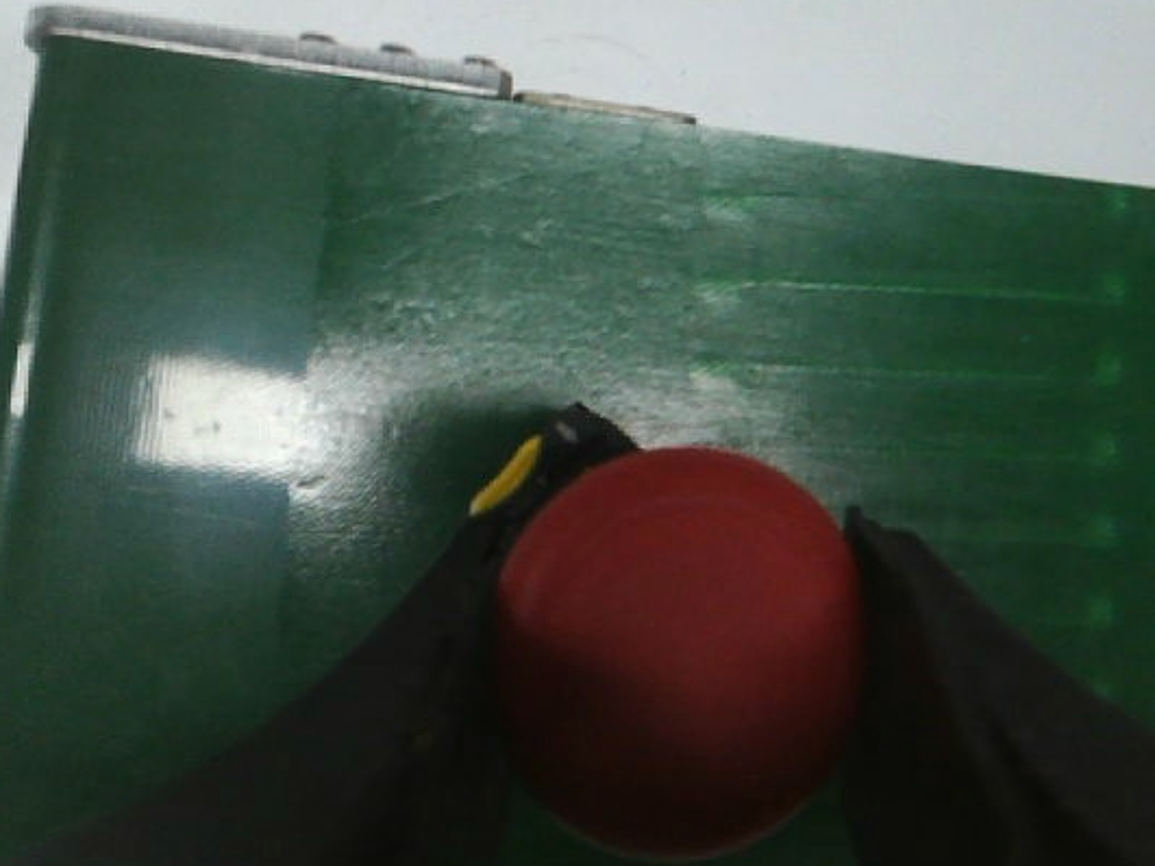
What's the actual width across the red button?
The red button: about 0.037 metres.
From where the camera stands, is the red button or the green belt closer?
The red button is nearer.
